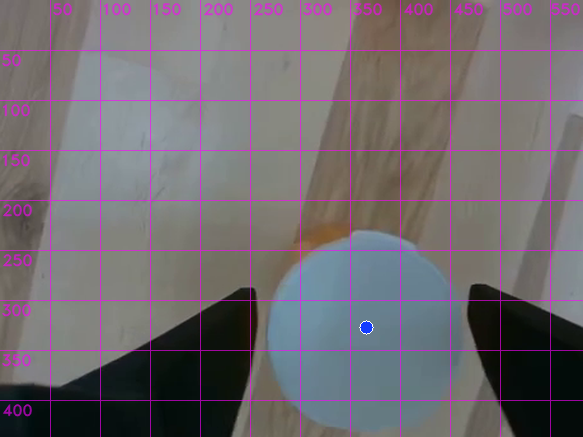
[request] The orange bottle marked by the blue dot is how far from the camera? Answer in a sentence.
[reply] In camera coordinates, the orange bottle marked by the blue dot has a depth of 9.0 cm.
